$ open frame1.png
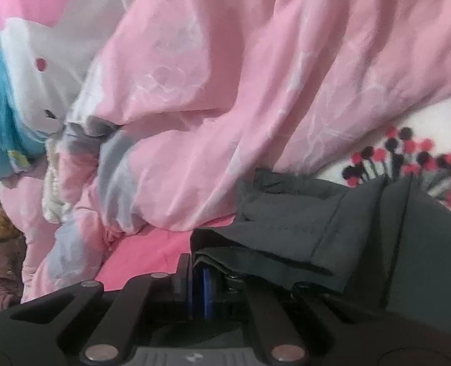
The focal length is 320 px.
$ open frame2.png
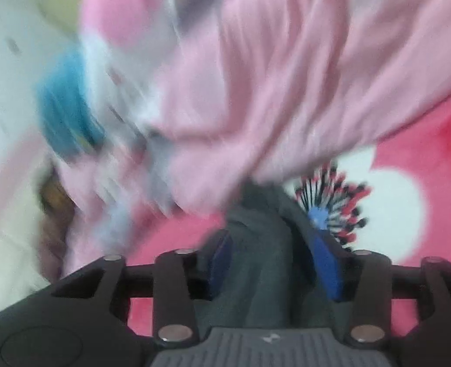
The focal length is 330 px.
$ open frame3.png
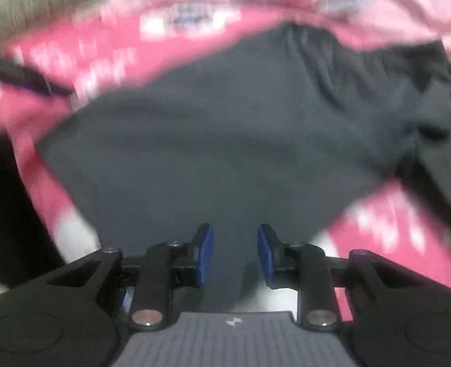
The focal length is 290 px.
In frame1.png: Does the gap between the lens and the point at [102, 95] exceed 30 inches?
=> no
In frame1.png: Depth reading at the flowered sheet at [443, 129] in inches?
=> 6.4 inches.
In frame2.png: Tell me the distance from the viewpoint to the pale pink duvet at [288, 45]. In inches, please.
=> Close to 13.6 inches.
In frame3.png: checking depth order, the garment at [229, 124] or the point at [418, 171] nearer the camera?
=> It's the point at [418, 171].
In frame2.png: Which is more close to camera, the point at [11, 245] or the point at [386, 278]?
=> The point at [386, 278], it seems.
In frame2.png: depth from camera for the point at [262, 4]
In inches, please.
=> Estimated at 13.6 inches.
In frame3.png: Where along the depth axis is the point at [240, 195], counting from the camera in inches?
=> It's about 9.1 inches away.
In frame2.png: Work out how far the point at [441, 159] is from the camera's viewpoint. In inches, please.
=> Around 8.7 inches.
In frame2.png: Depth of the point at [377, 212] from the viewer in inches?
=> It's 10.0 inches away.
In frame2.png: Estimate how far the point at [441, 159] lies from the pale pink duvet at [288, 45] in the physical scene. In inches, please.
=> It's about 8.4 inches.
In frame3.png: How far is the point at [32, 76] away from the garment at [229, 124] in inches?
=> About 8.3 inches.
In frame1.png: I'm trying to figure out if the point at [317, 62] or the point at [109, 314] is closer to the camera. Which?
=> The point at [109, 314] is closest.
